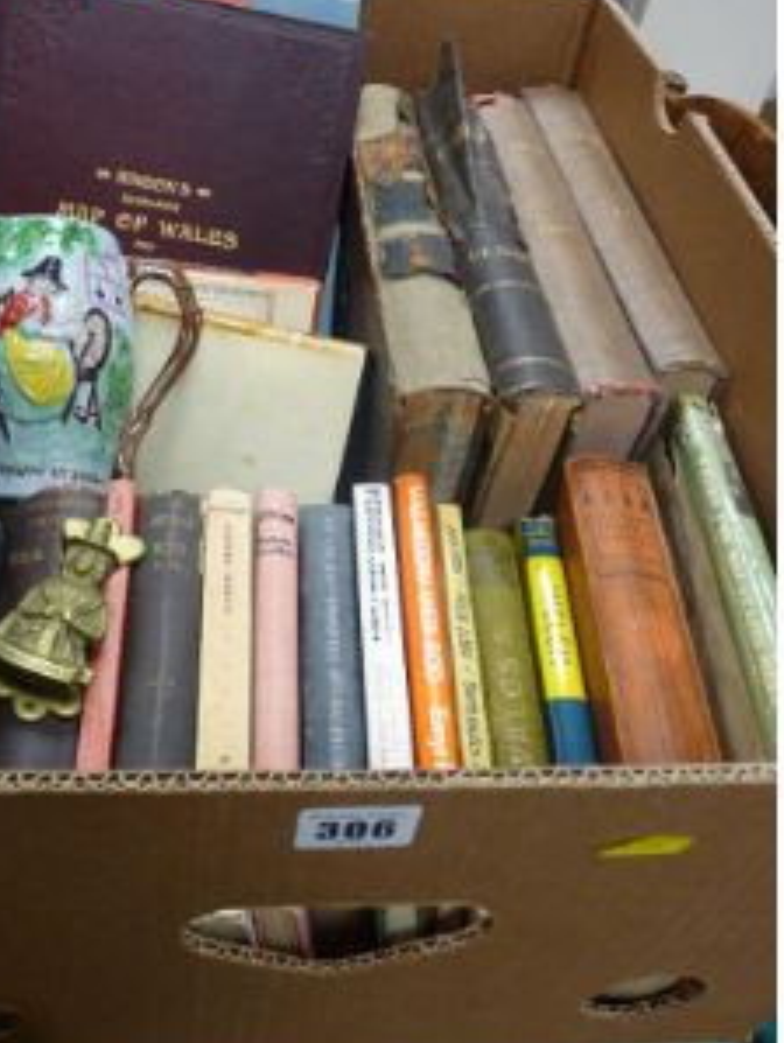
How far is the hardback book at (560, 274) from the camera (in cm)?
79.8
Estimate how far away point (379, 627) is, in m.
0.608
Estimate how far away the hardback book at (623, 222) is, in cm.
85.6
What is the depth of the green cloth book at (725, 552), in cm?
65.4
